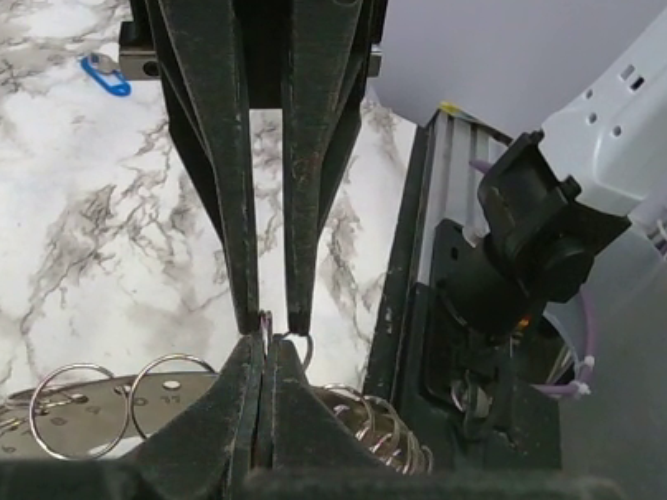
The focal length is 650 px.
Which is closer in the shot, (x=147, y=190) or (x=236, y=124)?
(x=236, y=124)

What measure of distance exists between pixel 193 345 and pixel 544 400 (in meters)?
0.268

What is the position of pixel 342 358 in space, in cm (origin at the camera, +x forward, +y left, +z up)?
(42.7, -0.5, -7.2)

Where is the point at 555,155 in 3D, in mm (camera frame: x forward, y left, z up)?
(404, -135, 57)

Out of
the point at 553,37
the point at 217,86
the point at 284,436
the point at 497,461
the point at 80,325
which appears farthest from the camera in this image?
the point at 553,37

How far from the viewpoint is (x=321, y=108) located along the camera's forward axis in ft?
0.479

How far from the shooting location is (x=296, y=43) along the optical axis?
0.141m

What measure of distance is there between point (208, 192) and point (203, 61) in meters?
0.048

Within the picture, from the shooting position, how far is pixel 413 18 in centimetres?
68.3

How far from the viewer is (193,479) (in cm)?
7.0

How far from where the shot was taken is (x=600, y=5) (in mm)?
645

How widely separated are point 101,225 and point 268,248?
11.8 cm

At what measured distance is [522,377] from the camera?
19.58 inches

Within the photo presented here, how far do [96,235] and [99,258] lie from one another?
1.9cm

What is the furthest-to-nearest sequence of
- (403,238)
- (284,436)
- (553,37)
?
(553,37) → (403,238) → (284,436)

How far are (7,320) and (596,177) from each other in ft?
1.113

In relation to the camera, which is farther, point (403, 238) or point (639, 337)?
point (639, 337)

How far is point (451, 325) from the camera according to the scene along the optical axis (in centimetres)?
48.8

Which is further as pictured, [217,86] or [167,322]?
[167,322]

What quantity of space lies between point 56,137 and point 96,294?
0.136m

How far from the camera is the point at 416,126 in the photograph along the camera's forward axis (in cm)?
69.4

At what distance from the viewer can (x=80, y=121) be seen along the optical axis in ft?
1.518

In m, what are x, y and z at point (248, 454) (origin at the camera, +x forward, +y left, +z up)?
(0.082, 0.011, -0.026)
